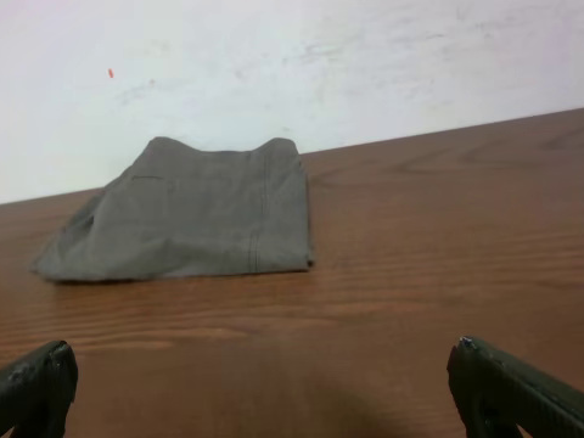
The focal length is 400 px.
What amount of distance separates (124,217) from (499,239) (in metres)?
0.39

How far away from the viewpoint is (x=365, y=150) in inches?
23.23

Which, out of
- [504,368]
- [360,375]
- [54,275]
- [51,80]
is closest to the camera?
[504,368]

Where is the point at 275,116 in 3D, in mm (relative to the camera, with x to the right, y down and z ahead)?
(-25, -148, 571)

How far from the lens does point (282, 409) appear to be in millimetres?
261

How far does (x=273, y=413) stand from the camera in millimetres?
260

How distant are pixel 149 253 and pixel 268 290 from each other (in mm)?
127

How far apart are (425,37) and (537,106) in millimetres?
210

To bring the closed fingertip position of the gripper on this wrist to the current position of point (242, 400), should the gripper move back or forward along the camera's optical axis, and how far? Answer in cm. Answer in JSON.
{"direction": "forward", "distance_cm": 17.4}

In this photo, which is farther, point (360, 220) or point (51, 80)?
point (51, 80)

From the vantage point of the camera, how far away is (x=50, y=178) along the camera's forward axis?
1.905ft

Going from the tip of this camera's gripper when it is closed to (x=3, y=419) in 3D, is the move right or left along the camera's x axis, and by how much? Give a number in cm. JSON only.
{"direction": "left", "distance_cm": 4.4}

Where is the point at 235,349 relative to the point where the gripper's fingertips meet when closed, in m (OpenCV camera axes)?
(-0.037, 0.068, 0.211)

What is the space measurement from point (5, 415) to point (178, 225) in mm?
358

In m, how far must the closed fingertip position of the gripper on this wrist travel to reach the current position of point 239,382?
0.21

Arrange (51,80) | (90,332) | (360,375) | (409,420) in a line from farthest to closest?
(51,80)
(90,332)
(360,375)
(409,420)

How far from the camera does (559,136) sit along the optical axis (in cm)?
55.4

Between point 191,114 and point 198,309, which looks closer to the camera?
point 198,309

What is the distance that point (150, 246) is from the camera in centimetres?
38.8

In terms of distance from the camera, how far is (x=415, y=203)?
45.5 centimetres

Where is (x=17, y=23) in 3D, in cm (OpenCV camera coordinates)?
(-35.1, -25.0, 47.7)

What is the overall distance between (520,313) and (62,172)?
606mm

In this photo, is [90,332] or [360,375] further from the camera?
[90,332]

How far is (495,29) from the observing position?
54.6 cm

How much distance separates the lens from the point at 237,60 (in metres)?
0.53

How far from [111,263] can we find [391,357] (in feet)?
0.91

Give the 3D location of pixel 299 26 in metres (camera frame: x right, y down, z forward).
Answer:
(0.009, -0.252, 0.517)
